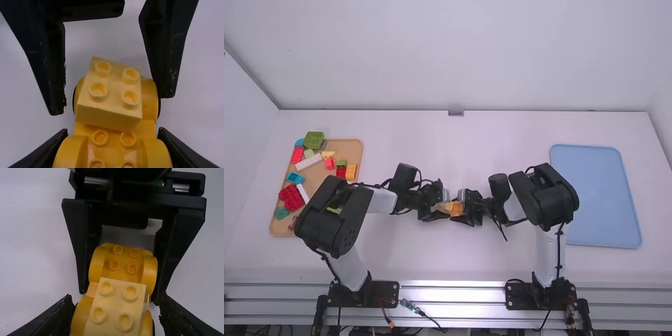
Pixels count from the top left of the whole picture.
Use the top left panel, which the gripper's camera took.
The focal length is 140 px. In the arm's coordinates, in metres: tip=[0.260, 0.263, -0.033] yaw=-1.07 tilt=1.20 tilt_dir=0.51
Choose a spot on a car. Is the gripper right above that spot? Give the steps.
Car: at (113, 152)
Going straight down, the gripper lands at: (113, 135)
Offset right in the image ≈ 0.000 m
Offset up in the image ≈ -0.016 m
Image right, in the arm's axes = (cos(yaw), sin(yaw)) = (cos(-1.07), sin(-1.07)) = (0.480, -0.877)
Image up, in the arm's axes = (-sin(yaw), cos(yaw)) = (0.877, 0.480)
Move = offset right × image right + offset up × image up = 0.000 × (0.480, -0.877) + (-0.016) × (0.877, 0.480) = (-0.014, -0.008) m
Goal = tip + move = (0.260, 0.263) + (-0.014, -0.008) = (0.246, 0.255) m
Distance to move = √((-0.014)² + (-0.008)²) = 0.016 m
Lined up (within 0.02 m)? 0.016 < 0.02, so yes
